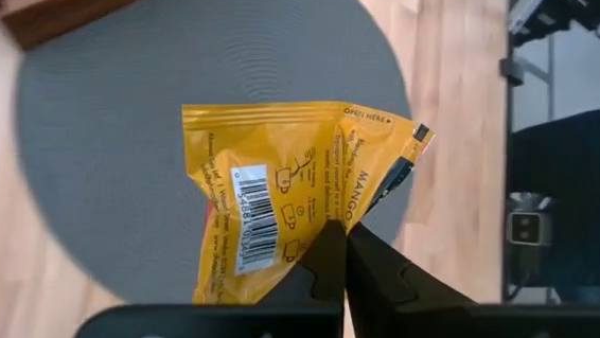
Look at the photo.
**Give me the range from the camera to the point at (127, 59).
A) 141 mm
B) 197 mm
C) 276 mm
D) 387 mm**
C) 276 mm

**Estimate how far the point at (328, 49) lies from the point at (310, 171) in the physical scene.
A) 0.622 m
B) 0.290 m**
B) 0.290 m

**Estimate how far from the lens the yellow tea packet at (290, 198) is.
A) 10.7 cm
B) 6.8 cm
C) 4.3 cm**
A) 10.7 cm

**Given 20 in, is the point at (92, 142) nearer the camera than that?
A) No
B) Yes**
B) Yes

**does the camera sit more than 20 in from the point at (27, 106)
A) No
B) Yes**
A) No

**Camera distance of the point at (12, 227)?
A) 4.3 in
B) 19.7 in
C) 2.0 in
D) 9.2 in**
D) 9.2 in

